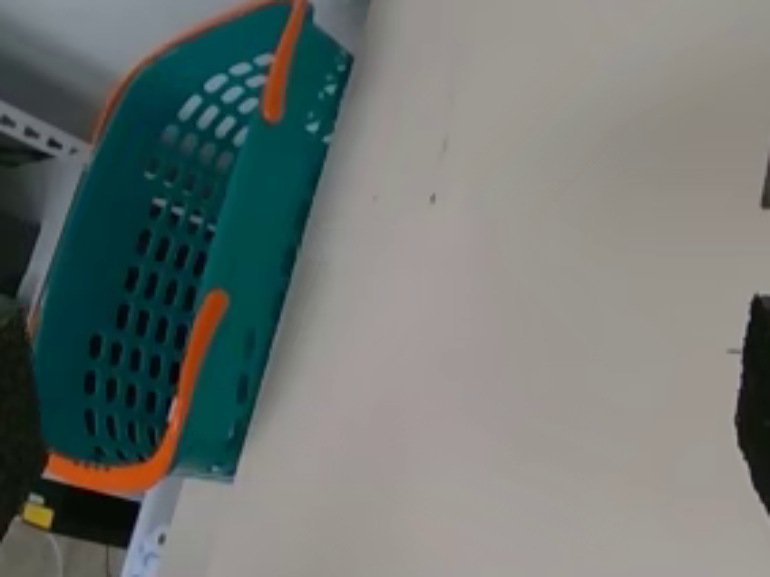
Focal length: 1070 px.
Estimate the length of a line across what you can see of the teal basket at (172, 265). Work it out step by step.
Actual span ≈ 39.5 cm
Opposite edges: (107, 491), (246, 7)
Span in the image = √((246 - 107)² + (491 - 7)²) = 504 px
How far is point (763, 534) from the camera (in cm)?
44.2
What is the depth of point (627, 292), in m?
0.532
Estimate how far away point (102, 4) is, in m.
1.172
